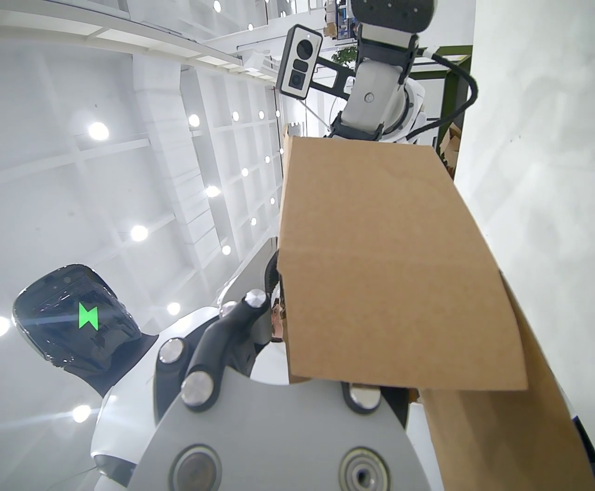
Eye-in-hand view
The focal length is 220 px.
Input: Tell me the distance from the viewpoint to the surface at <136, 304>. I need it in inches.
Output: 142.7
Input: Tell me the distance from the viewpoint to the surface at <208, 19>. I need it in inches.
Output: 152.0
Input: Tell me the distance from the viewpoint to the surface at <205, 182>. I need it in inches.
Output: 189.5
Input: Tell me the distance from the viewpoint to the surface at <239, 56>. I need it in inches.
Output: 163.6
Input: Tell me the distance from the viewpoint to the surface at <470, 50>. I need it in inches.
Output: 23.3
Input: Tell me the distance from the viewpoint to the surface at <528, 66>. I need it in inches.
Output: 10.7
